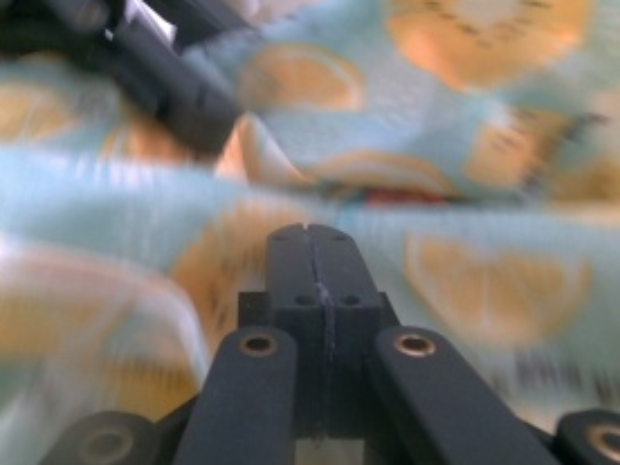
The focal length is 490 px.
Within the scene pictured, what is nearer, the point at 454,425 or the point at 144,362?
the point at 454,425

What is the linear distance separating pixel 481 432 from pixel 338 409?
3.1 cm

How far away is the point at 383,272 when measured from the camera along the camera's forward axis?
138 millimetres

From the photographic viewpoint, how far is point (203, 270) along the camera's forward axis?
12.3cm

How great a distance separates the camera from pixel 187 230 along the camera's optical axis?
0.12 m

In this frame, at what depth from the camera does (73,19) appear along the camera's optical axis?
128mm

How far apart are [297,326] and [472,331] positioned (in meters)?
0.07

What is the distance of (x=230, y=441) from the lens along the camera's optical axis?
55 mm

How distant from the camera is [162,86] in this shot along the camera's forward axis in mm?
121

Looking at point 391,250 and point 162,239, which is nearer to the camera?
point 162,239

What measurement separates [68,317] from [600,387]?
121 millimetres

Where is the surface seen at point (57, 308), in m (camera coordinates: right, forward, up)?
(-0.056, 0.102, -0.017)

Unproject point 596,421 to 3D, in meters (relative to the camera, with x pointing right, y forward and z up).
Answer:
(0.035, 0.064, -0.023)

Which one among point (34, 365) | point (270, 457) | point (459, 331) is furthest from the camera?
point (459, 331)

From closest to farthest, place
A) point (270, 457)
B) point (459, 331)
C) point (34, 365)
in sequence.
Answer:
point (270, 457) → point (34, 365) → point (459, 331)

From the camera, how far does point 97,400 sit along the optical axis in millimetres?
105

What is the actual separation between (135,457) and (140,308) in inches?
2.30

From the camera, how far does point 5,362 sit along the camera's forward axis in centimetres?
9.9

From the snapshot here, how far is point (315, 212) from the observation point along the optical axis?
0.14 m

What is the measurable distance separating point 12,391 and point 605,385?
0.13 metres

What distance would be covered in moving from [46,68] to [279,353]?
12.6cm

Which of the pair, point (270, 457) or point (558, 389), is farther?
point (558, 389)

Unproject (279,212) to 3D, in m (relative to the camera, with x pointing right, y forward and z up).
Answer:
(-0.009, 0.138, 0.006)
